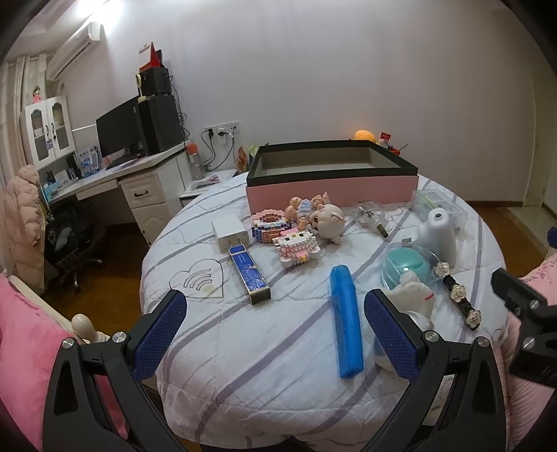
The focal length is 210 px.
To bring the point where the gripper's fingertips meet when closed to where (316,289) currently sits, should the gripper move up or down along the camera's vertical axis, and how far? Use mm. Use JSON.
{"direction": "down", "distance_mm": 22}

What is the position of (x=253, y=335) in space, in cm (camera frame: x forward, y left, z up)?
(15.9, 1.6, -8.6)

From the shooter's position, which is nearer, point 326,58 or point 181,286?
point 181,286

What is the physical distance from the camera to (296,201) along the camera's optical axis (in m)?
0.278

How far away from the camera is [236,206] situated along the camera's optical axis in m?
0.360

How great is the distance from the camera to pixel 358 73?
1073 mm

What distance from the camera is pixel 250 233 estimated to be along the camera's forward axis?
28.8 centimetres

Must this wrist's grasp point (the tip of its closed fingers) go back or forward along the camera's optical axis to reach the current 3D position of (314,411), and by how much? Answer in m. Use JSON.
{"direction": "back", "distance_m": 0.030}

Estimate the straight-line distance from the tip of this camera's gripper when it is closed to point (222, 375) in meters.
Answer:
0.084

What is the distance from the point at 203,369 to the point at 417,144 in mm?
1805

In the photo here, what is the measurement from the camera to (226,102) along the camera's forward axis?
125.6 cm

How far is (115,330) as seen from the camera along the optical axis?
90.4 centimetres

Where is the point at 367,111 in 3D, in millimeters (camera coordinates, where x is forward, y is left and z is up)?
(1219, -651, 811)

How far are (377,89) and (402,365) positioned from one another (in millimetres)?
1605

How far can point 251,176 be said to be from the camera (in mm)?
345

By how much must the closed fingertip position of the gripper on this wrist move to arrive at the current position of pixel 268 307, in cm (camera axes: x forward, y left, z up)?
(5.2, 0.4, -3.5)

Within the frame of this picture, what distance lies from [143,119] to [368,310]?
1427mm

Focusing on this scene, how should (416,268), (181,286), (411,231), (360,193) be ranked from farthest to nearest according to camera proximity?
1. (360,193)
2. (411,231)
3. (181,286)
4. (416,268)

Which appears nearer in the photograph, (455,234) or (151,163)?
(455,234)

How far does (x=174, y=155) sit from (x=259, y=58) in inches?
33.49

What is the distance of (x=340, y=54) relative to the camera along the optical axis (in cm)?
101.2

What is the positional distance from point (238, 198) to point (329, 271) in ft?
0.769

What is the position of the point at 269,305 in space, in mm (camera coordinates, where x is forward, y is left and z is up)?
(184, 4, -69)

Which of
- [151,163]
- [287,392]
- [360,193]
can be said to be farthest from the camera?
[151,163]

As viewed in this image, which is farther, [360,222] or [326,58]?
[326,58]

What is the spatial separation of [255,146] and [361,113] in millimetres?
777

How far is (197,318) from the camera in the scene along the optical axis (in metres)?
0.177
